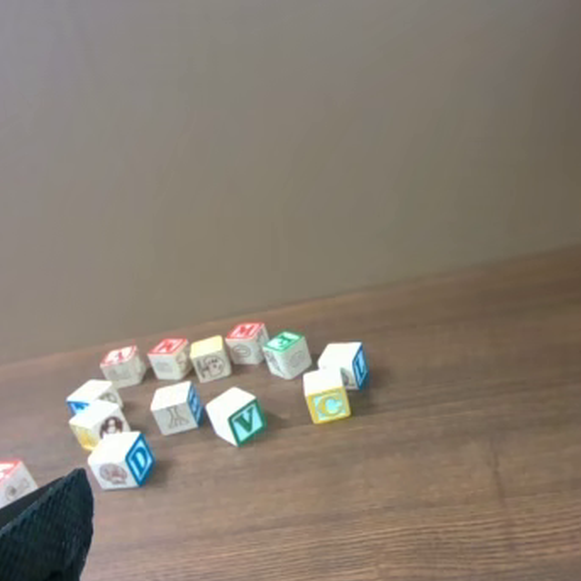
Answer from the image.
Q: lateral offset of the Z-marked cube at [2, 483] from the end effector's fingertips. Measure in millimetres. Answer in JSON. Count left as positive.
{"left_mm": 262}

Would the gripper still be short of the Z-marked cube at [2, 483] after advancing 400 mm in the direction it points? Answer in JSON.
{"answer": false}

